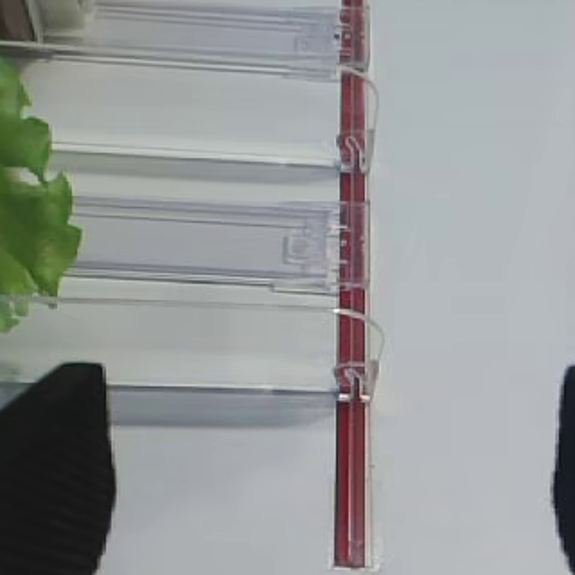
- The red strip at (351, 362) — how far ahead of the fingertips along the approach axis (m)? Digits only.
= 0.169
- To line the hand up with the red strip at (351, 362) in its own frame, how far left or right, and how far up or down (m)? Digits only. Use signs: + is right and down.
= (0.005, 0.093)
